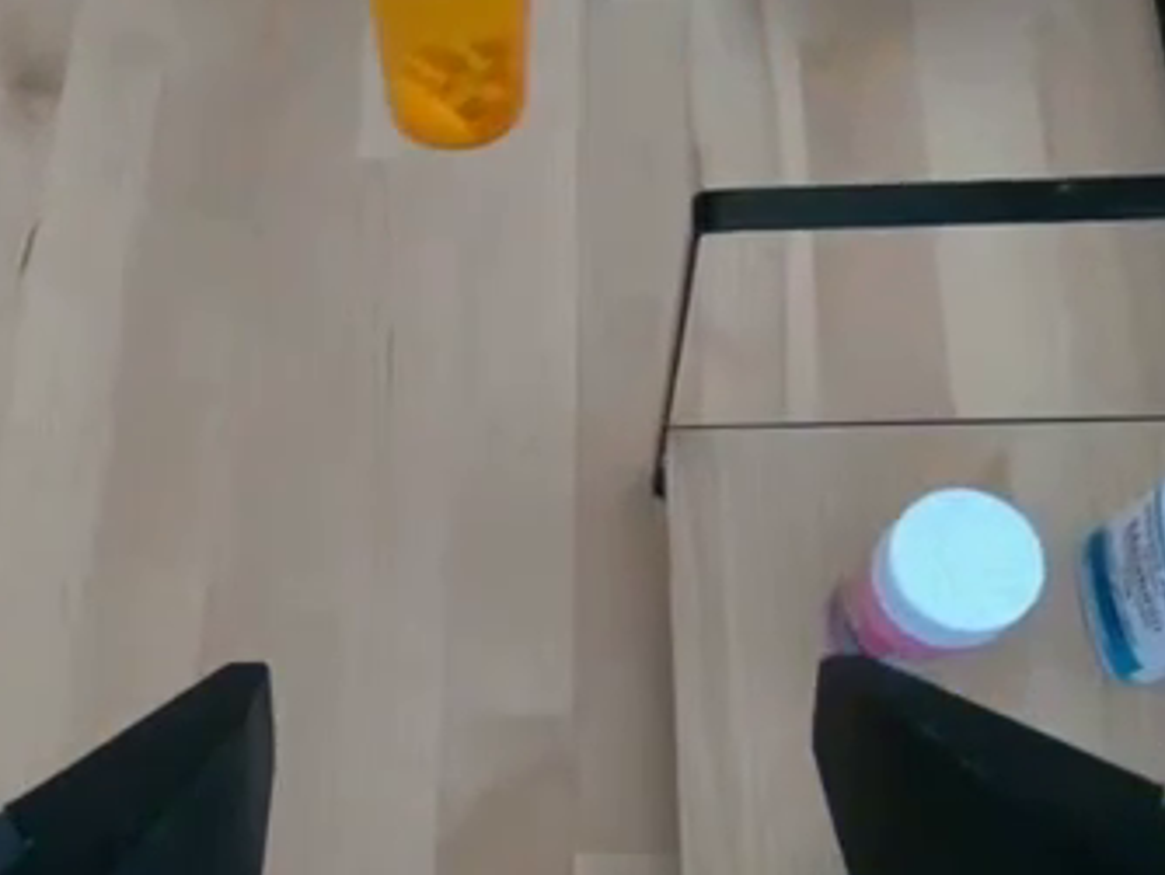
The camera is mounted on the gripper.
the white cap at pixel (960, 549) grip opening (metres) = 0.04
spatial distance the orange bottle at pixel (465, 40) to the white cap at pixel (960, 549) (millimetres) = 178
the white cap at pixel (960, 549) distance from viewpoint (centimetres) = 29
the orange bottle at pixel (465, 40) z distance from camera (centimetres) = 28
